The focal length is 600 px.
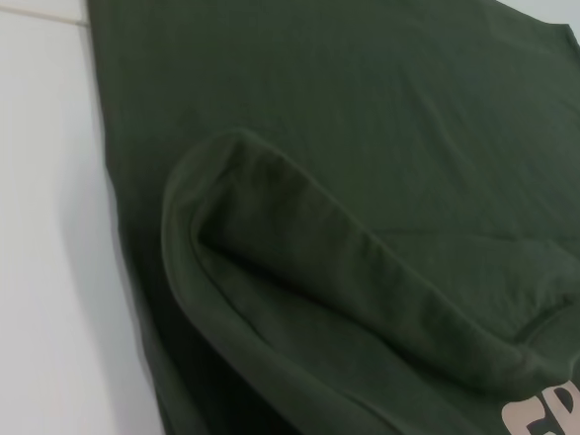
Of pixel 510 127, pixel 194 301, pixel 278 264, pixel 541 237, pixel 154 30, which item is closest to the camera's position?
pixel 194 301

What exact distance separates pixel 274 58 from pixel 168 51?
6.8 centimetres

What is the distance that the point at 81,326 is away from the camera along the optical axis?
209mm

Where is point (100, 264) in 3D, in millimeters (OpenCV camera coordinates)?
(-72, 18, 226)

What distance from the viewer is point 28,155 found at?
0.235 m

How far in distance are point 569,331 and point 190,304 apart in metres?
0.239

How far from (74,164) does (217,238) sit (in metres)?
0.066

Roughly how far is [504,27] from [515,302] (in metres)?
0.298

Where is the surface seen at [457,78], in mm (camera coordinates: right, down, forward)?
(122, -101, 444)

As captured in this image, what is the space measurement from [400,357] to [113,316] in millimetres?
126

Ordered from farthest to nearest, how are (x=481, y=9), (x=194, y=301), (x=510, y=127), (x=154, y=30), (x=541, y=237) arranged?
(x=481, y=9) > (x=510, y=127) > (x=541, y=237) > (x=154, y=30) > (x=194, y=301)

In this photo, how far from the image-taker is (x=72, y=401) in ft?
0.638

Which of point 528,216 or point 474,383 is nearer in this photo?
point 474,383

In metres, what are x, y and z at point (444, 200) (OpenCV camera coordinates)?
(0.090, -0.010, 0.357)

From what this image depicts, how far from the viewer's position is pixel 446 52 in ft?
1.495

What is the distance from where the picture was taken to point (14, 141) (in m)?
0.236

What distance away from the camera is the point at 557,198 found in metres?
0.426

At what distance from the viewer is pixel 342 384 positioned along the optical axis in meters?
0.240

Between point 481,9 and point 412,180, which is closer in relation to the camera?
point 412,180

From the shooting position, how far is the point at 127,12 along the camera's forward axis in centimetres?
30.8

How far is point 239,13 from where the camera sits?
0.355m

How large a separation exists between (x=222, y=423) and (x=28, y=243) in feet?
0.310

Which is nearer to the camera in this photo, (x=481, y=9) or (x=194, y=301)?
(x=194, y=301)
